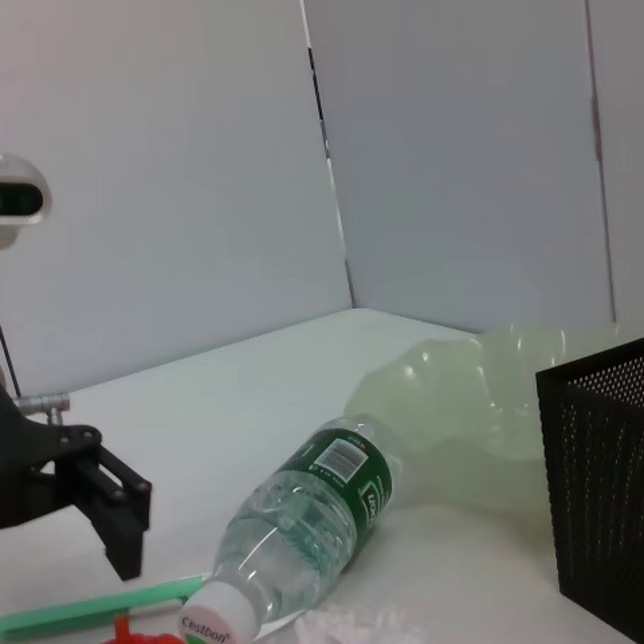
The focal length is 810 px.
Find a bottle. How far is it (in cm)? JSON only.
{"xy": [290, 542], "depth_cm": 39.1}
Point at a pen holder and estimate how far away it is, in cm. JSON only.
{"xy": [639, 412], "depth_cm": 30.7}
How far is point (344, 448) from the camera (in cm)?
44.9
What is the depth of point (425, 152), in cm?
79.8
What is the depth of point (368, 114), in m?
0.866
